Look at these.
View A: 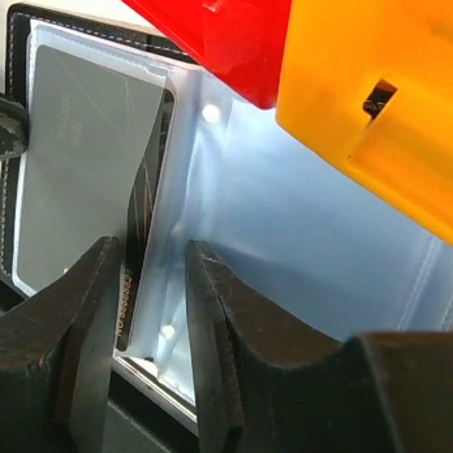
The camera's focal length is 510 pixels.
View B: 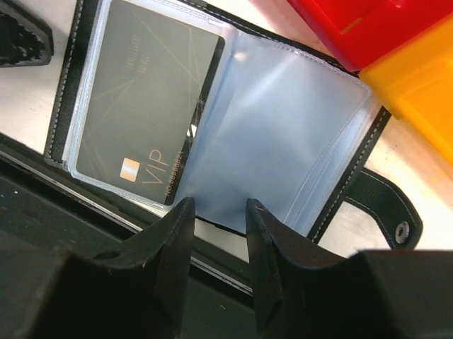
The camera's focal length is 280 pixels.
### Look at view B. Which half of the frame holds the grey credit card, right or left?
left

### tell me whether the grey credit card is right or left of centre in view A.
left

